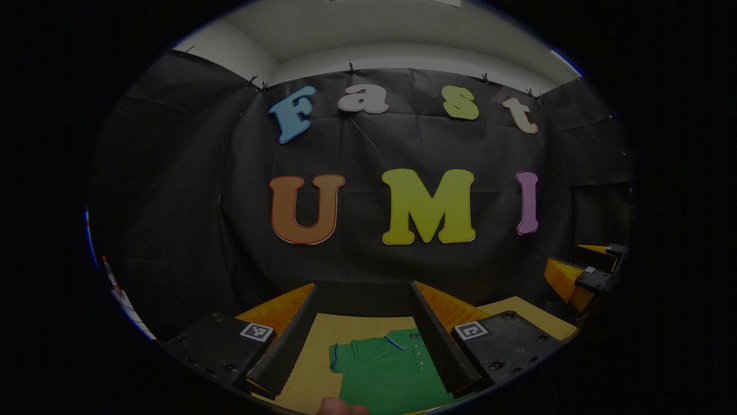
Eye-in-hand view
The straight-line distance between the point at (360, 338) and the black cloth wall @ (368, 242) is 14.8 inches.
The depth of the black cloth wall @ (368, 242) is 24.2 inches.
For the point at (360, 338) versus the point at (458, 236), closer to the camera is the point at (360, 338).
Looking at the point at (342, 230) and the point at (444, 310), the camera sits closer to the point at (444, 310).
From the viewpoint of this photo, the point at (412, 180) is 24.4 inches away.
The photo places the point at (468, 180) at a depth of 23.9 inches.
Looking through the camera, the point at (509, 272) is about 21.6 inches away.
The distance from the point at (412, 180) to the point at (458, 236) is 10.9 inches.
